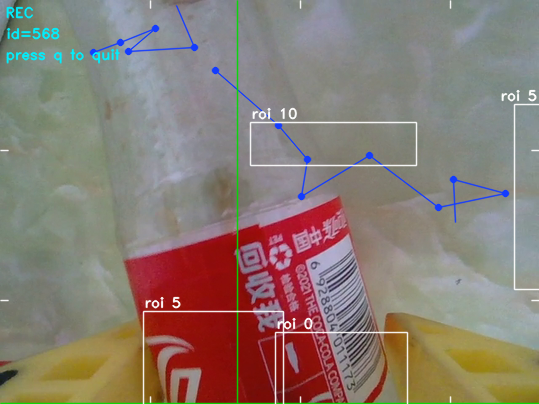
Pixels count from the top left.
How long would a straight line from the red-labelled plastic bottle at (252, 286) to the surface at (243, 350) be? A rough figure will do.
About 12mm, straight-line.
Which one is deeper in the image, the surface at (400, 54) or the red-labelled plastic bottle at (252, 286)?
My answer is the surface at (400, 54).
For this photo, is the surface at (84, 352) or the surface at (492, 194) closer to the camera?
It looks like the surface at (84, 352) is nearer.
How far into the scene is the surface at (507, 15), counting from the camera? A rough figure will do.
Maybe 109mm.
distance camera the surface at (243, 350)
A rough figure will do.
The surface at (243, 350) sits about 62mm away.
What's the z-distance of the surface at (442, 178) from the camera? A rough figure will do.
Roughly 115mm.
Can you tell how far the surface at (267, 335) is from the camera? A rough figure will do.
It's about 62mm away.
